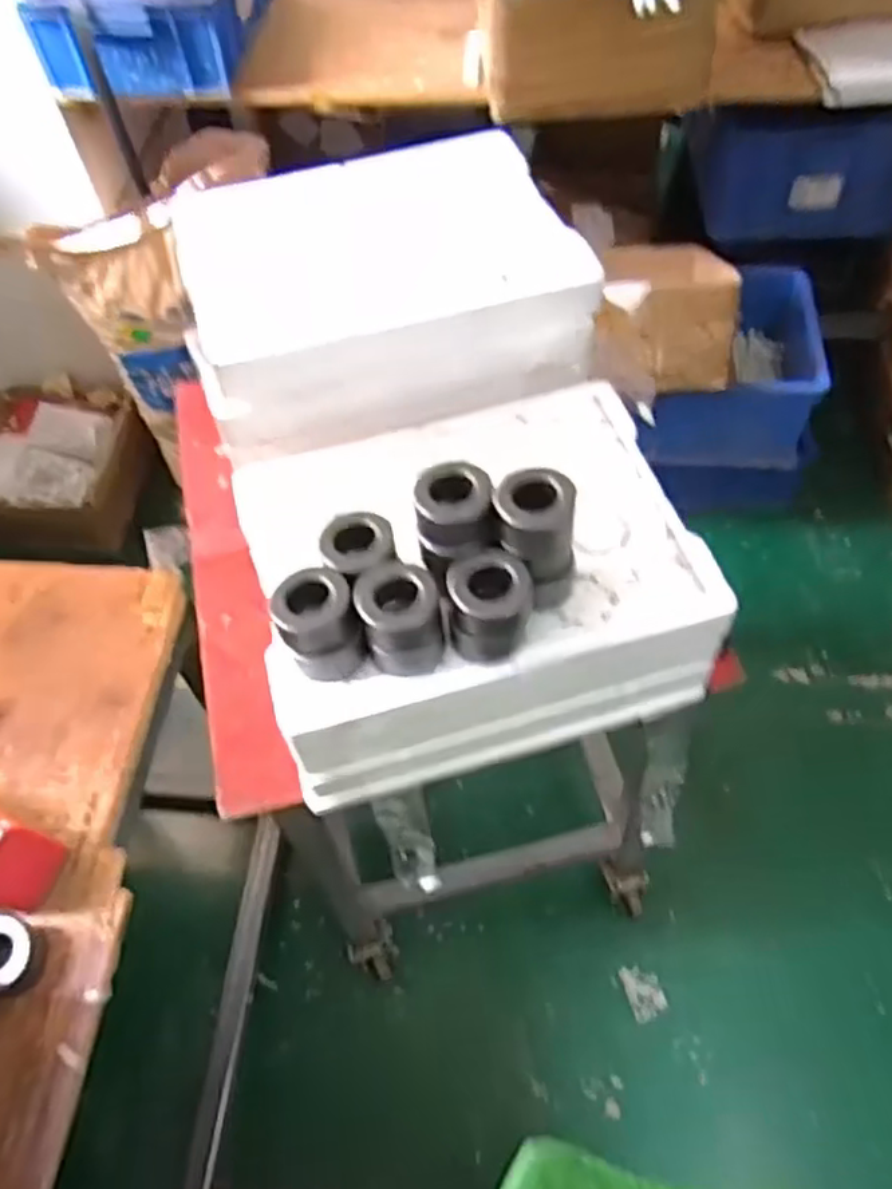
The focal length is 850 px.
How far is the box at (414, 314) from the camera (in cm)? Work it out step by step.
Edge pixels: (189, 347), (597, 259)
Actual size: about 44.0 cm
Size in pixels = sqrt((597 - 189)^2 + (347 - 259)^2) = 417 px
Distance from the camera = focal length * actual size / size in pixels = 850 * 44.0 / 417 = 89.7 cm
